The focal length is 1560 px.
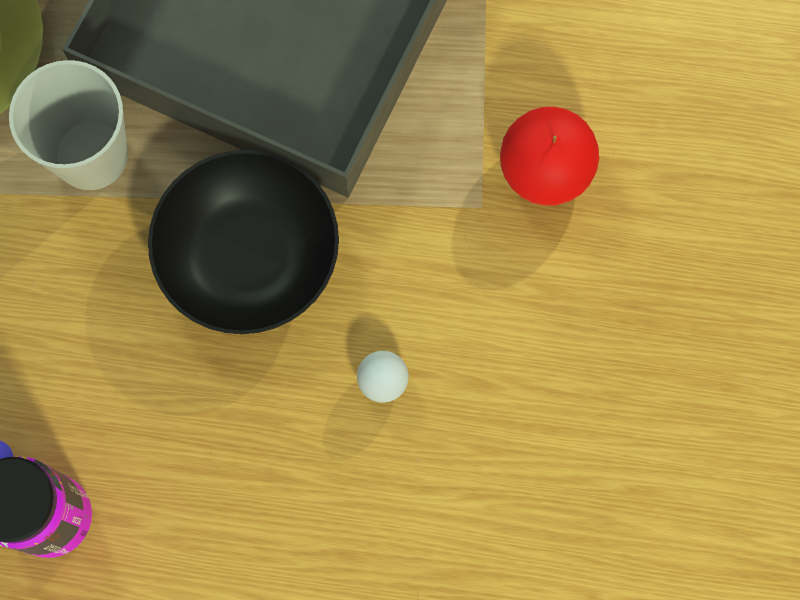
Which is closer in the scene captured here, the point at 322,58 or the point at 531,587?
the point at 531,587

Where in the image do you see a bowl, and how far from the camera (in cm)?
(243, 242), 123.9 cm

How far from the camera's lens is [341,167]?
4.116 feet

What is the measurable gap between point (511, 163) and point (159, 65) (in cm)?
30.4

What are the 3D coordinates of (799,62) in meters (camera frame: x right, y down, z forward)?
(0.327, -0.195, 1.279)

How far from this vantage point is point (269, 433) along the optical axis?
1210mm

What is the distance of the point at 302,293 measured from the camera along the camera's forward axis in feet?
3.98

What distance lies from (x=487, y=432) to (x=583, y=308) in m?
0.12

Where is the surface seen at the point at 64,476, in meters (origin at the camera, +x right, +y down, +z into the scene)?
(-0.245, 0.129, 1.141)

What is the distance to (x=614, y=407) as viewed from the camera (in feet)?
3.98

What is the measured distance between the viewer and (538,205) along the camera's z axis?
4.105 feet

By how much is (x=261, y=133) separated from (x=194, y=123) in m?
0.05

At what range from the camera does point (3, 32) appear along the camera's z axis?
127.9cm

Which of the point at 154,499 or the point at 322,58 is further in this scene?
the point at 322,58

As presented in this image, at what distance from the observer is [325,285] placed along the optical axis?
1193 mm

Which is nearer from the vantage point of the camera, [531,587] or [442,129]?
[531,587]

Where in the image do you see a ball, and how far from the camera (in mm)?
(382,376), 1180 mm

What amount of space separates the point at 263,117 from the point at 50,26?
19.5 centimetres

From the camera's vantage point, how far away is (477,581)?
3.885 ft
